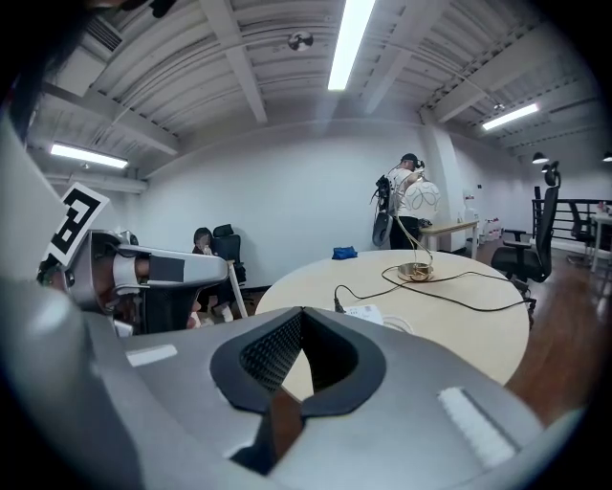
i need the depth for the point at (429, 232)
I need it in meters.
Depth: 1.19 m.
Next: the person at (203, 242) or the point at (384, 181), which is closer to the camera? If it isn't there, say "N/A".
The person at (203, 242), it seems.
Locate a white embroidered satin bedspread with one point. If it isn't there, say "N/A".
N/A
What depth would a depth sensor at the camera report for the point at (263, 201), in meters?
I'd estimate 1.88 m.
